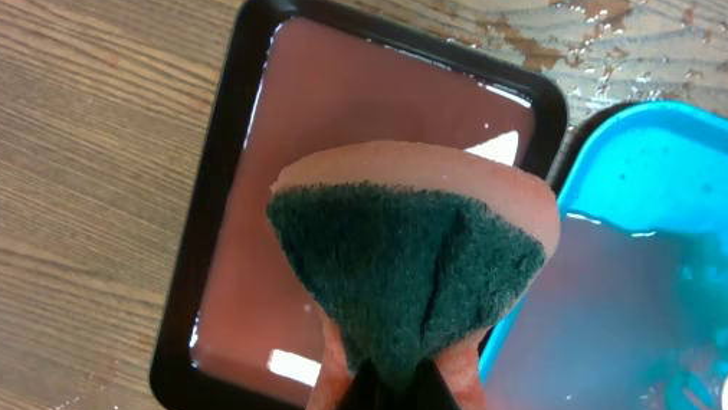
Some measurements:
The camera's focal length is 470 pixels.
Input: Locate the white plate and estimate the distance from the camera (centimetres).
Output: I can't find the white plate in this picture.
Input: Locate the turquoise tray with one point.
Output: (682, 246)
